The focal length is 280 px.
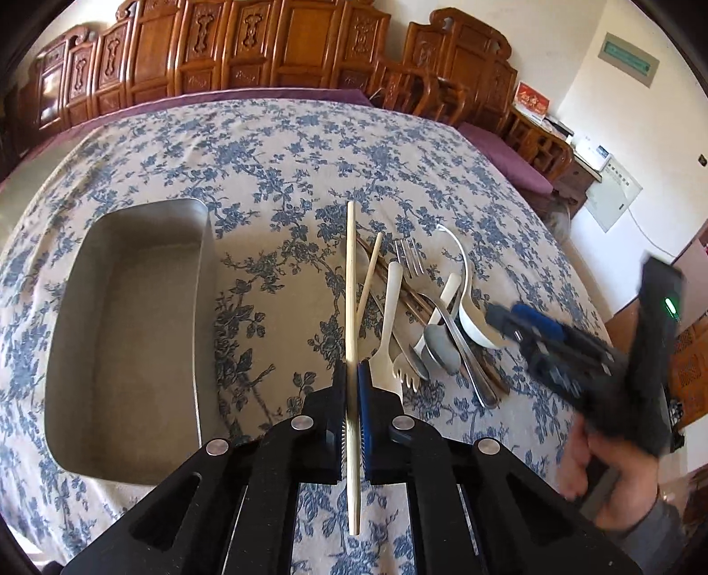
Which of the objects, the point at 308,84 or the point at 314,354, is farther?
the point at 308,84

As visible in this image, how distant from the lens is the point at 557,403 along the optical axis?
0.715ft

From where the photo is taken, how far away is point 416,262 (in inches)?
11.09

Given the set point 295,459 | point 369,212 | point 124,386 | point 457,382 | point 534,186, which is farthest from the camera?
point 534,186

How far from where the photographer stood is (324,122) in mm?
464

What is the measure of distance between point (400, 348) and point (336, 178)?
0.786 feet

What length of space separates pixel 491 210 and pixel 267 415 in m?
0.434

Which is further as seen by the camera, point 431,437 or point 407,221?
point 407,221

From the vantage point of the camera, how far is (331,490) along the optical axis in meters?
0.143

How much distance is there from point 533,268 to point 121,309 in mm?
496

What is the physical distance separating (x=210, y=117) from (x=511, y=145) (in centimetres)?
149.0

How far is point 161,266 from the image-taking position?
205 mm

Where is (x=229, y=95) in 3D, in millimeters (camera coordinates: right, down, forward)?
(-492, -775, 811)

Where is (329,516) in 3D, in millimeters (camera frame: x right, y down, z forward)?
(-16, 148, 132)

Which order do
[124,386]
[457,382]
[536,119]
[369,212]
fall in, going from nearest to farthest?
[124,386], [457,382], [369,212], [536,119]

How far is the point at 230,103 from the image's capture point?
1.542 feet

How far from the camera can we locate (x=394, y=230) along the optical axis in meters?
0.305

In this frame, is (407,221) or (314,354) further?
(407,221)

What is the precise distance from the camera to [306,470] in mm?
64

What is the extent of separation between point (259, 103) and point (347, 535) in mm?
710

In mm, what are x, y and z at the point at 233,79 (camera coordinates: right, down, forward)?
(-520, -925, 859)

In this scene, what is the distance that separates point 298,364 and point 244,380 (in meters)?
0.042

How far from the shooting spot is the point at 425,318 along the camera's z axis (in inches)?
9.52
